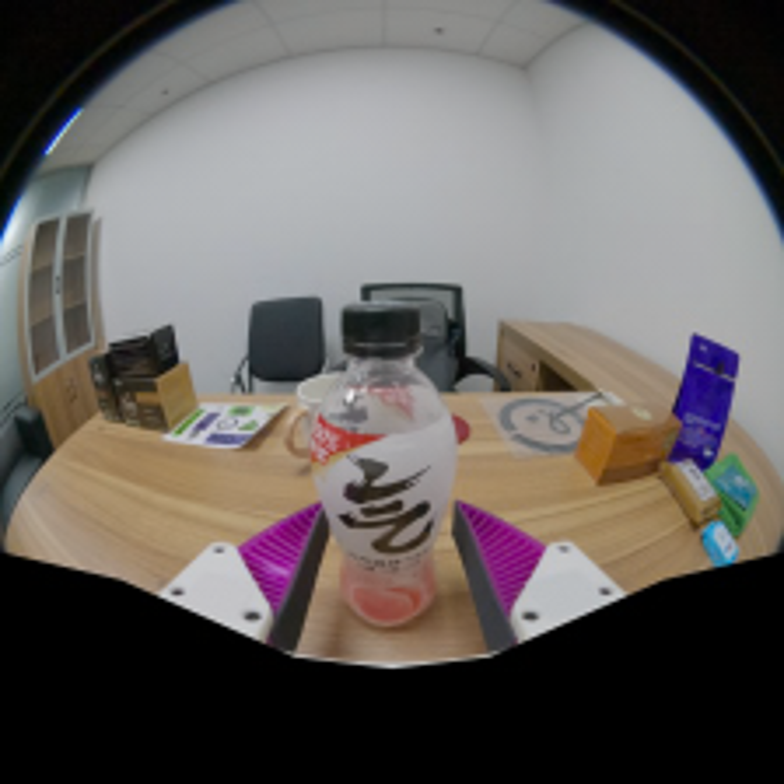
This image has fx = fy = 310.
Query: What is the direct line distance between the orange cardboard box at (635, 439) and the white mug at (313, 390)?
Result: 400 mm
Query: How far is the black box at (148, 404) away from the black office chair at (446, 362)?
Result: 943 mm
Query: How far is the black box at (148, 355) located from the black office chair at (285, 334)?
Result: 997 mm
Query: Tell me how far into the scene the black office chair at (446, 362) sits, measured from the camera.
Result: 1101 mm
